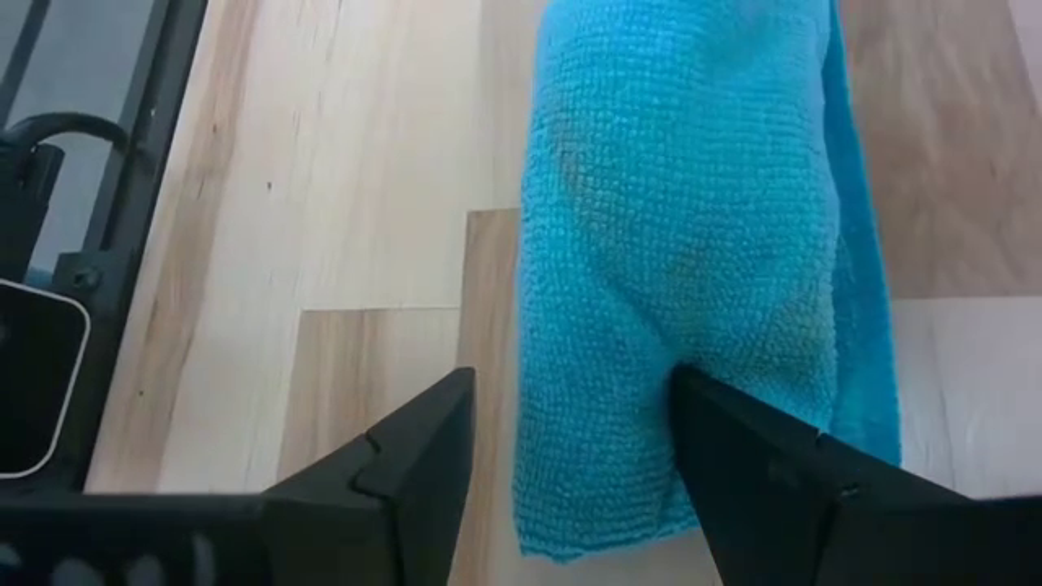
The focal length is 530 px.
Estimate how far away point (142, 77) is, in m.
0.165
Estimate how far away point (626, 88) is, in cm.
9.5
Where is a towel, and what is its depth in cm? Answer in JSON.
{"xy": [700, 262], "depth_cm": 9.5}
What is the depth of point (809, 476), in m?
0.063
